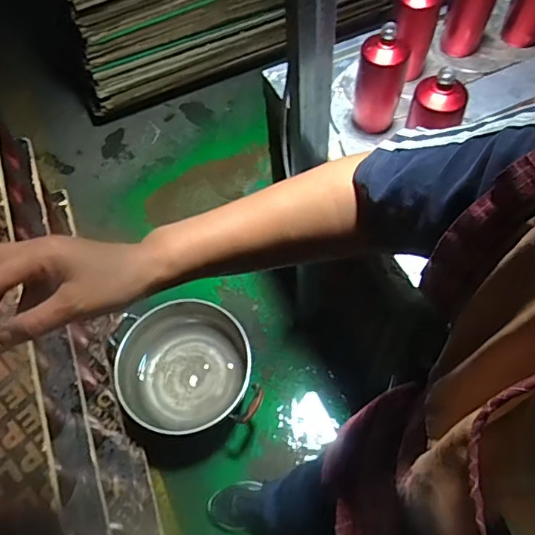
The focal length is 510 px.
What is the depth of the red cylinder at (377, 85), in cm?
92.1
